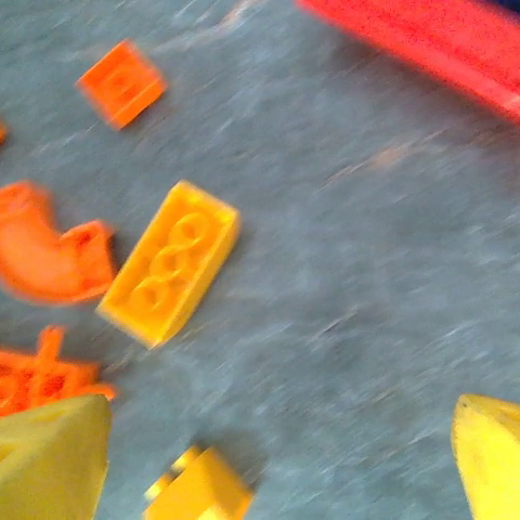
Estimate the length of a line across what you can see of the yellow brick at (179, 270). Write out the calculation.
Physical size ≈ 3.6 cm
Opposite edges: (137, 243), (208, 288)
Apparent size = √((208 − 137)² + (288 − 243)²) = 84 px
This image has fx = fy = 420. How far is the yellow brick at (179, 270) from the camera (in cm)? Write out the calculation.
Distance = focal length × physical size ÷ apparent size = 420 × 3.6 ÷ 84 = 18.0 cm
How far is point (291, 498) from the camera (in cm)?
17.9
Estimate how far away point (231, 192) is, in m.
0.206
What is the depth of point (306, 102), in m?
0.209
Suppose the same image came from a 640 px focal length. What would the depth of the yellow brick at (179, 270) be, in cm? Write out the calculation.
Distance = focal length × physical size ÷ apparent size = 640 × 3.6 ÷ 84 = 27.4 cm
